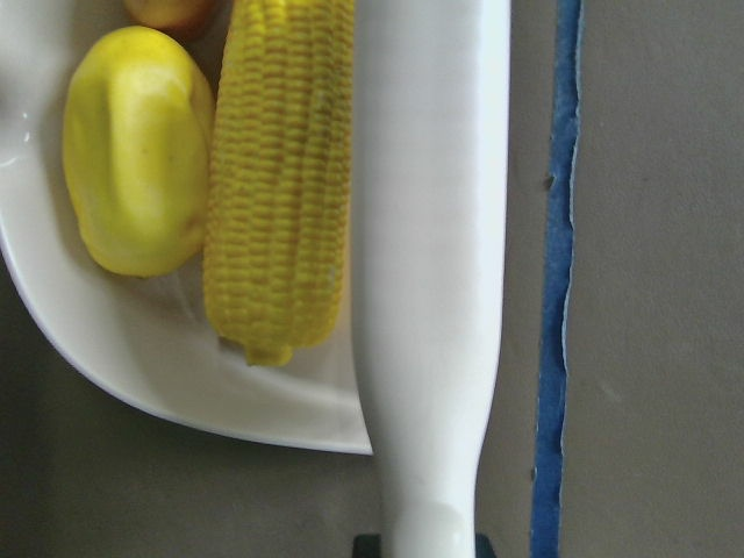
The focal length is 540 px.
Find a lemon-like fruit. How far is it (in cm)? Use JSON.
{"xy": [141, 99], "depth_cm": 18.5}
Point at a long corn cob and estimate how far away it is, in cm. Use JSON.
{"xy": [277, 217], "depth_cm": 17.8}
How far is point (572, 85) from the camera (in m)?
0.200
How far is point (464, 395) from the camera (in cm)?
10.2
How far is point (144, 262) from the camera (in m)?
0.197
